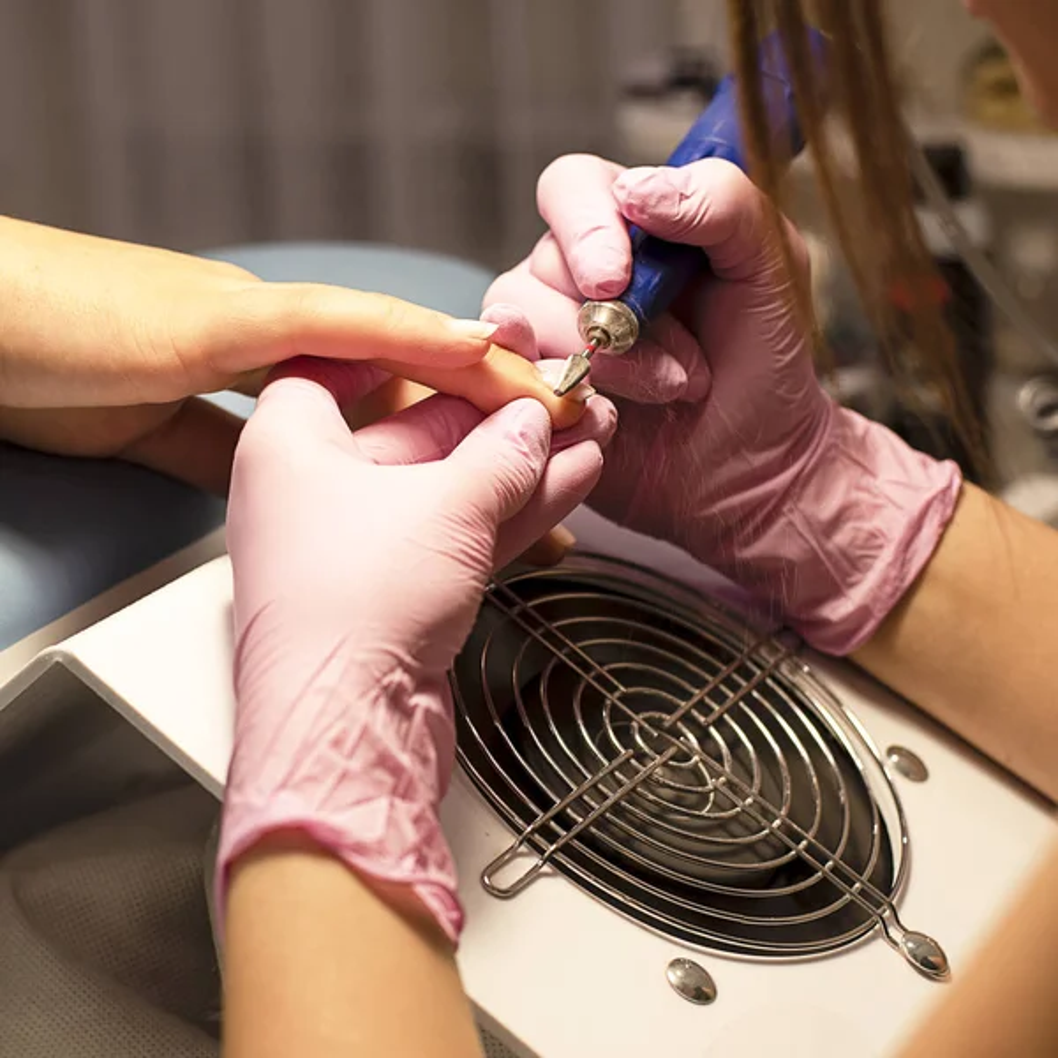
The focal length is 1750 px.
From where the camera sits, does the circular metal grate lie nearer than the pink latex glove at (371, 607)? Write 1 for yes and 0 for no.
0

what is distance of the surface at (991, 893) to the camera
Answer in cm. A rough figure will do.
61cm

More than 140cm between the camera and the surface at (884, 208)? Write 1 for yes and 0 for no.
0

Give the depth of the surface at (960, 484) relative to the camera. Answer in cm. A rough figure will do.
70cm

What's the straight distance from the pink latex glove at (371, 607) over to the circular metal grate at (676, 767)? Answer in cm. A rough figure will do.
15cm

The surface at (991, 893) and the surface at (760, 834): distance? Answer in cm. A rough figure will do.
9cm

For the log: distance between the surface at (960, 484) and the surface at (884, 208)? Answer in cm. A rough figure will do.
16cm

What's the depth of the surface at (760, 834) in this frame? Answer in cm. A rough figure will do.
61cm

